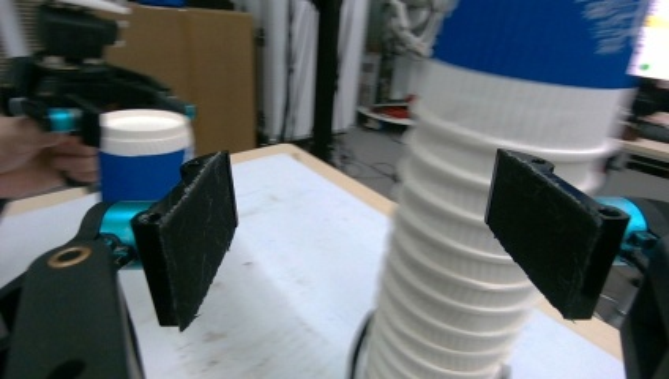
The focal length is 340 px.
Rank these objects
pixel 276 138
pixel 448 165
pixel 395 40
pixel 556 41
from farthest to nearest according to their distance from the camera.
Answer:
pixel 395 40 → pixel 276 138 → pixel 448 165 → pixel 556 41

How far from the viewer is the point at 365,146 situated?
291.5 centimetres

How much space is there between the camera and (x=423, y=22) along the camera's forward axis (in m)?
2.983

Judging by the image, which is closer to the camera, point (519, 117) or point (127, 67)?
point (519, 117)

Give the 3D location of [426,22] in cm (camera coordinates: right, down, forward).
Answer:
(80.5, -144.6, 297.5)

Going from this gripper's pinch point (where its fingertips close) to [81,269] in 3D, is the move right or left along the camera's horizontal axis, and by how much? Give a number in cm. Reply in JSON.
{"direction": "left", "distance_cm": 5.3}

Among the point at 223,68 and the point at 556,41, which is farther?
the point at 223,68

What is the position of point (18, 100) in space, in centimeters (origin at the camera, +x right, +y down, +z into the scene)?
(-20.5, -5.7, 22.1)

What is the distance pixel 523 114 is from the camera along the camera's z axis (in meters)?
0.111

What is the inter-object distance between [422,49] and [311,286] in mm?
3102

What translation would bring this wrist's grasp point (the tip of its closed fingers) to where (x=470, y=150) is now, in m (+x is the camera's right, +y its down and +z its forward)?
(0.040, -0.020, 0.009)

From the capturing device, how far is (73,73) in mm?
261

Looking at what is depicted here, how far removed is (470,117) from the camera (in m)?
0.119

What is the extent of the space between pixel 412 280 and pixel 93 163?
0.287 meters

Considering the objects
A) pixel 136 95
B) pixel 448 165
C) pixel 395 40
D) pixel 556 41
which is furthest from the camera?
pixel 395 40

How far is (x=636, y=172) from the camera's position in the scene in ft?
4.733

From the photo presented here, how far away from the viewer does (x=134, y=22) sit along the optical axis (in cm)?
162.4

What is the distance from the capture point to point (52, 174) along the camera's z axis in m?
0.304

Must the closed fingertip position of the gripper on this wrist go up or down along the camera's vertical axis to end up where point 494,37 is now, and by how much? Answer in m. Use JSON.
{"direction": "up", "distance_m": 0.055}

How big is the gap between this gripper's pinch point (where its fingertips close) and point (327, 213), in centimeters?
47.8

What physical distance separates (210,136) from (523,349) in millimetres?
2016

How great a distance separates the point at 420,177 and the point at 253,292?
33.1cm

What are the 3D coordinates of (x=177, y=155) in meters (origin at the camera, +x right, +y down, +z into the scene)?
(-0.108, -0.023, 0.236)

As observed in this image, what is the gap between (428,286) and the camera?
0.155 meters

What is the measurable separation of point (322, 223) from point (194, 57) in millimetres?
1661

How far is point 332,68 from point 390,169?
115.6cm

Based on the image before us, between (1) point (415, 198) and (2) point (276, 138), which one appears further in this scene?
(2) point (276, 138)
